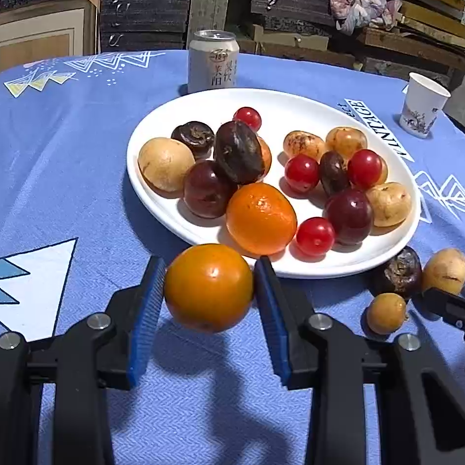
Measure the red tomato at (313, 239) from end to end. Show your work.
Physical size ≈ 2.6 cm
Endpoints: (306, 254), (324, 218)
Size in the image = √((324 − 306)² + (254 − 218)²) = 40 px
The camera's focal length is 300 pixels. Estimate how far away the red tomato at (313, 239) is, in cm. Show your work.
Distance = focal length × physical size ÷ size in the image = 300 × 2.6 ÷ 40 = 19.5 cm
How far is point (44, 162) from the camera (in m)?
0.272
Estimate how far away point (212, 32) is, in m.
0.362
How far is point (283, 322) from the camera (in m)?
0.079
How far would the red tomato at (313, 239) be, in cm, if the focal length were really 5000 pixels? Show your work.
Distance = focal length × physical size ÷ size in the image = 5000 × 2.6 ÷ 40 = 325.0 cm
